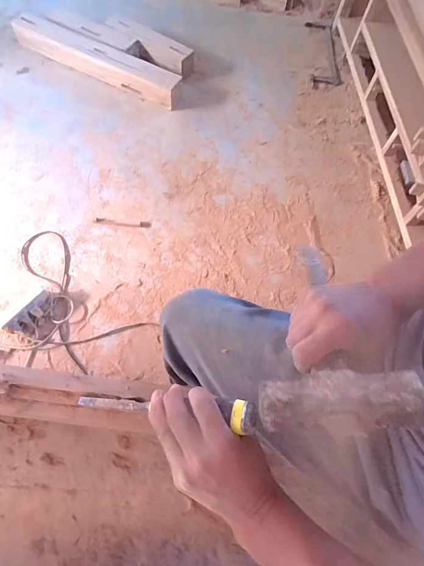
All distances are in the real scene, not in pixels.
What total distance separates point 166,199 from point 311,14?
169.0 centimetres

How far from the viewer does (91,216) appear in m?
1.525

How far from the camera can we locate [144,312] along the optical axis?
4.366 ft

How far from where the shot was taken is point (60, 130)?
5.660 ft

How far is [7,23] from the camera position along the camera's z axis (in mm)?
1848

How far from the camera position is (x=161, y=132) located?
1.739 meters

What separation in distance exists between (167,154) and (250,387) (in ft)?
5.030

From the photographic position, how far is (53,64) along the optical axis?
181.6 cm

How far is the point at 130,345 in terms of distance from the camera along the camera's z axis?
1.251m

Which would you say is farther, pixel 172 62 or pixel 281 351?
pixel 172 62

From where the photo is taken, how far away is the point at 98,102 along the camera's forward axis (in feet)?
5.596

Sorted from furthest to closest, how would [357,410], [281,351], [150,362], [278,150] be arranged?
[278,150], [150,362], [281,351], [357,410]

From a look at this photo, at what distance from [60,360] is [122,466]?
814 millimetres

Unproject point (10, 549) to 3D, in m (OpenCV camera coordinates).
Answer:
(-0.258, 0.340, 0.447)

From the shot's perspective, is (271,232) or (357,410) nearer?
(357,410)

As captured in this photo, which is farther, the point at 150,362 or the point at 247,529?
the point at 150,362

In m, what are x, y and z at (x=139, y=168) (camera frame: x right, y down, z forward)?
(-0.344, -0.545, 1.667)

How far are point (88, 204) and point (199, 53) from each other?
1.073m

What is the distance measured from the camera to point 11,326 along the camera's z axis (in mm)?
1248

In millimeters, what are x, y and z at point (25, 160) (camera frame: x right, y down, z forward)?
(-848, -560, 1593)

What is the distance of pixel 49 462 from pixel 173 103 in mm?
1740

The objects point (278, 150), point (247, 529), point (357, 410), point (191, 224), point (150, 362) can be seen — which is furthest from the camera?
point (278, 150)

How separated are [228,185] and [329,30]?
1227 mm
